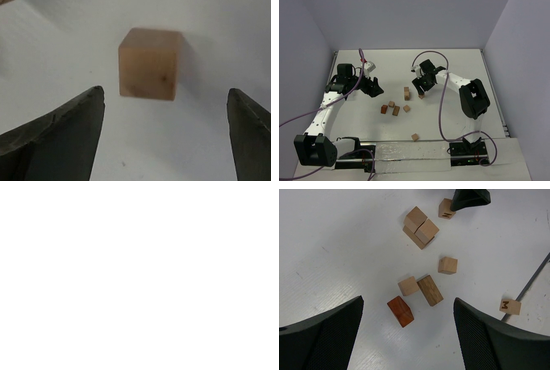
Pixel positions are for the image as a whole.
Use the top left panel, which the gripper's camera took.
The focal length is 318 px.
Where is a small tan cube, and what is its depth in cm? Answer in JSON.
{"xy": [148, 64], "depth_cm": 16.1}
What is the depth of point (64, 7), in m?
0.186
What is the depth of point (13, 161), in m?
0.070
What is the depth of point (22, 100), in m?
0.216
